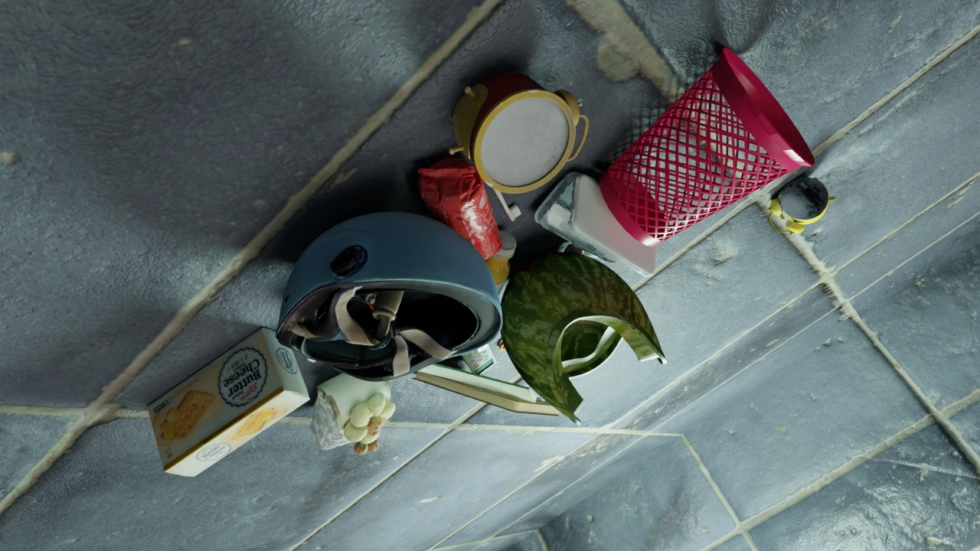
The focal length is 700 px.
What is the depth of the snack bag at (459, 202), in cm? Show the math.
Endpoints: (436, 162), (491, 256)
Physical size: about 13.4 cm
Size in pixels = sqrt((491 - 436)^2 + (256 - 162)^2) = 109 px
Depth = focal length * physical size / size in pixels = 700 * 13.4 / 109 = 86.1 cm
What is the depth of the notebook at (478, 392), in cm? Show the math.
Endpoints: (415, 374), (557, 410)
Physical size: about 26.1 cm
Size in pixels = sqrt((557 - 415)^2 + (410 - 374)^2) = 146 px
Depth = focal length * physical size / size in pixels = 700 * 26.1 / 146 = 125.1 cm
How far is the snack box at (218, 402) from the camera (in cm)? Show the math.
Endpoints: (158, 450), (295, 357)
Physical size: about 22.4 cm
Size in pixels = sqrt((295 - 158)^2 + (450 - 357)^2) = 166 px
Depth = focal length * physical size / size in pixels = 700 * 22.4 / 166 = 94.5 cm
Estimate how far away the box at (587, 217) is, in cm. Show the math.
Endpoints: (541, 204), (655, 266)
Physical size: about 18.5 cm
Size in pixels = sqrt((655 - 541)^2 + (266 - 204)^2) = 130 px
Depth = focal length * physical size / size in pixels = 700 * 18.5 / 130 = 99.6 cm
